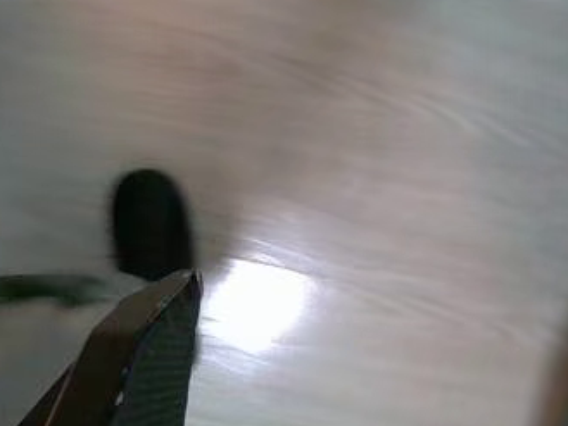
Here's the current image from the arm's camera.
(1) How far off is the point at [309, 271] from whoever took this picture? Use centimeters. Round it.
Solution: 66 centimeters
(2) Compute the depth of the point at [280, 368] in camera coordinates. Use centimeters. Round it.
Solution: 68 centimeters
(3) How far apart are the point at [387, 231] and the point at [114, 323] in real space, point to point? Use centimeters. Round it.
Solution: 57 centimeters
(4) What distance is the point at [387, 231] from the camera at? Use centimeters. Round it.
Solution: 65 centimeters
(5) Which is further off, the point at [102, 369] or the point at [230, 300]?
Solution: The point at [230, 300]
(6) So how far away from us is the point at [339, 80] in this picture? Use centimeters. Round it.
Solution: 60 centimeters
(7) distance camera the point at [114, 323]
Use centimeters. Round it.
Solution: 9 centimeters
(8) What distance is there between the point at [309, 271] and the point at [339, 80]? Use centimeters. Round it.
Solution: 18 centimeters
